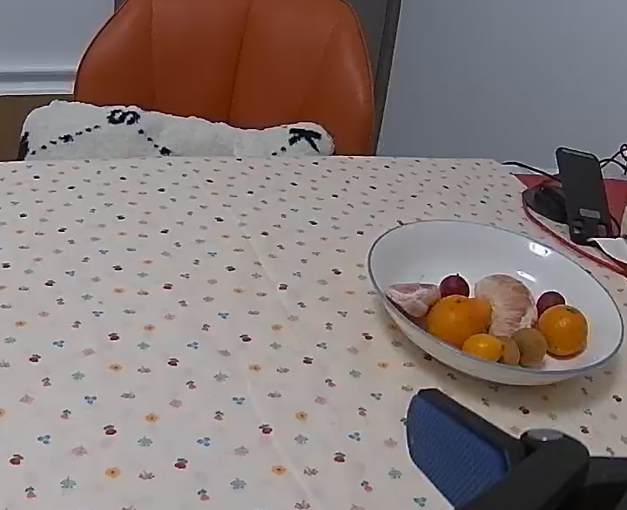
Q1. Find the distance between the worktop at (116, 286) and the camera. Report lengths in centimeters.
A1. 46.6 centimeters.

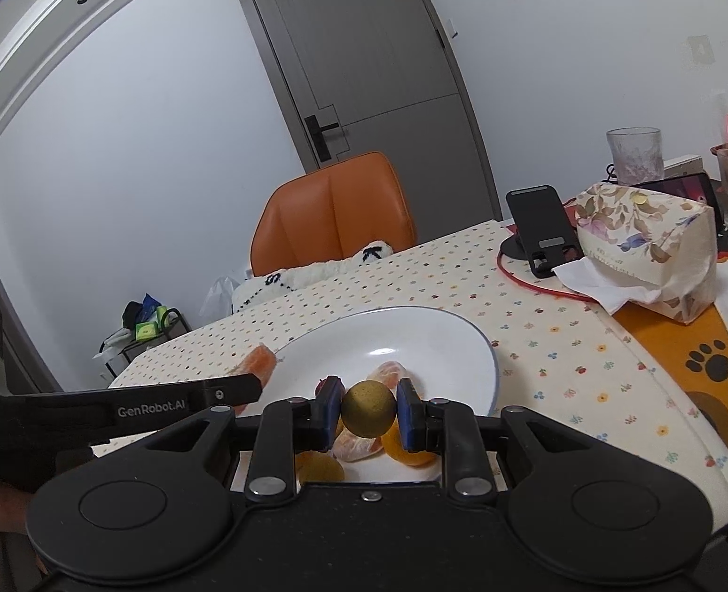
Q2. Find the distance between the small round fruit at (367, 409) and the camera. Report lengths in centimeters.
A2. 12.1 centimeters.

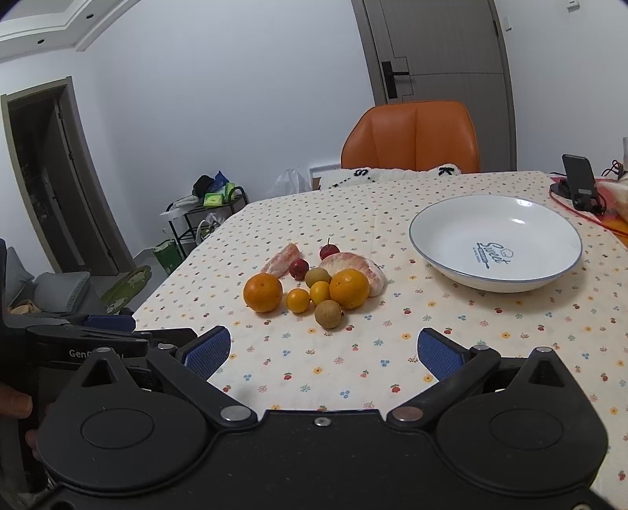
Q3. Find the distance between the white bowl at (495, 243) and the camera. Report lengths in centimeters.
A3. 31.6 centimeters.

